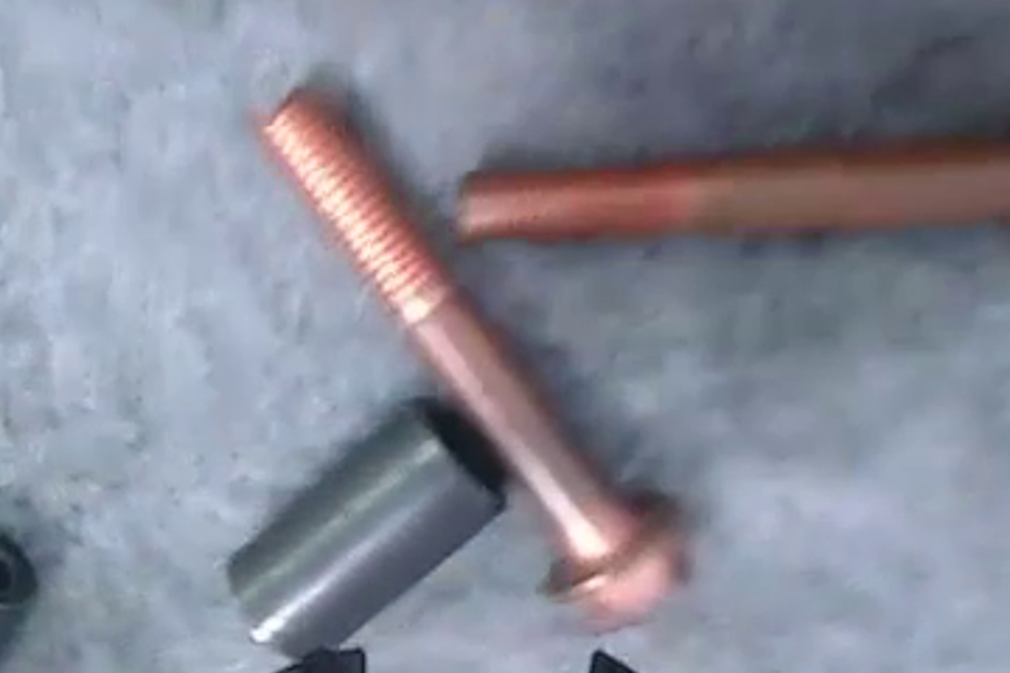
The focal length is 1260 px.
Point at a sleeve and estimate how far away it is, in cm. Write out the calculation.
Location: (371, 531)
Edge pixels: (251, 631), (478, 434)
Span in pixels = sqrt((478 - 251)^2 + (631 - 434)^2) = 301 px
Real span ≈ 3.7 cm
Distance from the camera = focal length * real span / span in pixels = 1260 * 3.7 / 301 = 15.5 cm
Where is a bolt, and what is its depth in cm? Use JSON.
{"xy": [467, 360], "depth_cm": 15.1}
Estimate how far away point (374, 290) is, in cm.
15.3
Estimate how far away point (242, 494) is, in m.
0.168
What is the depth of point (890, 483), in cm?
16.2
